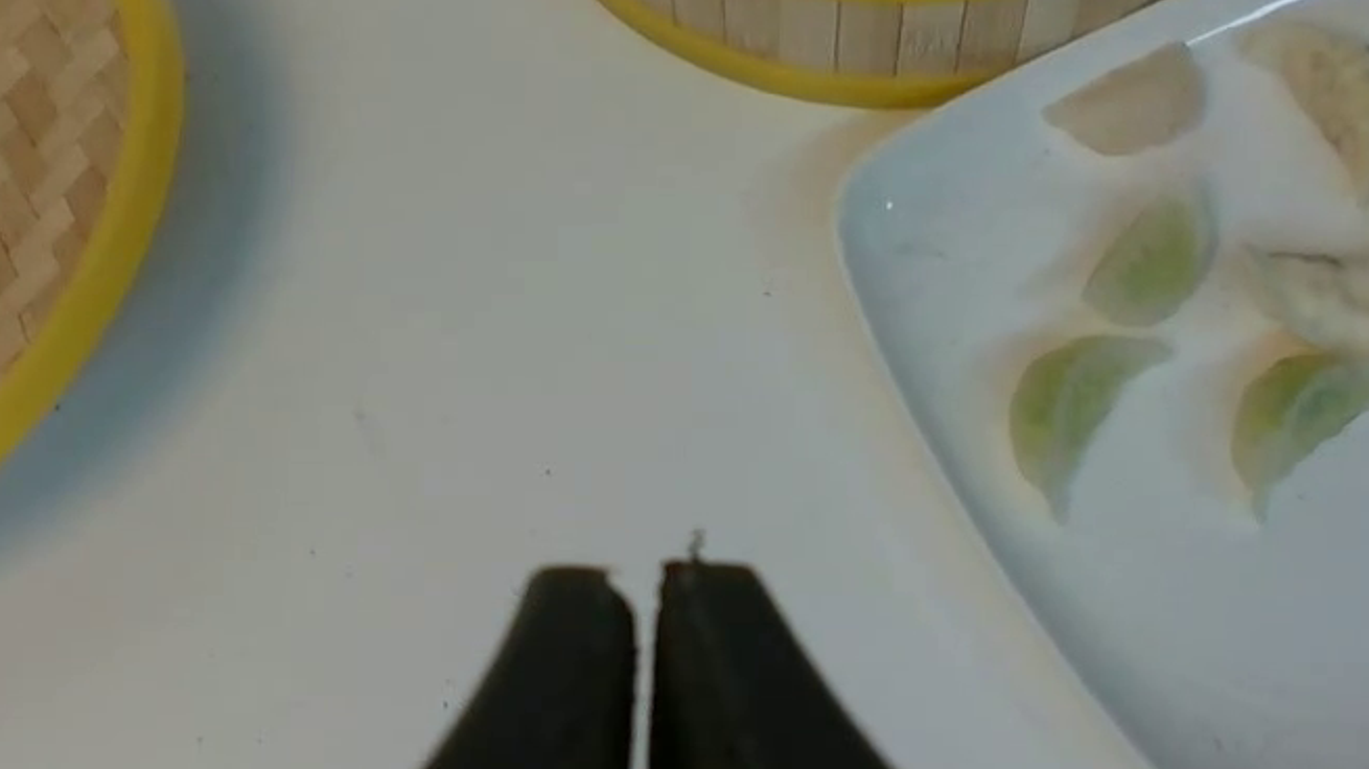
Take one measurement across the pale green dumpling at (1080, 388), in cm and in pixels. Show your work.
Actual size ≈ 4.7 cm
Edges: (1024, 475), (1114, 337)
Size in pixels = √((1114 - 1024)² + (475 - 337)²) = 165 px
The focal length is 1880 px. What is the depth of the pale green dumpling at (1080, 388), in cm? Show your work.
Depth = focal length × actual size / size in pixels = 1880 × 4.7 / 165 = 53.6 cm
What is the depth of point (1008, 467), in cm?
50.7
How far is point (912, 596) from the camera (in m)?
0.503
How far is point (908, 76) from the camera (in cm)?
55.8
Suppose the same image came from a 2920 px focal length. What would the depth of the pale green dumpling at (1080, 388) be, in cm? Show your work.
Depth = focal length × actual size / size in pixels = 2920 × 4.7 / 165 = 83.2 cm
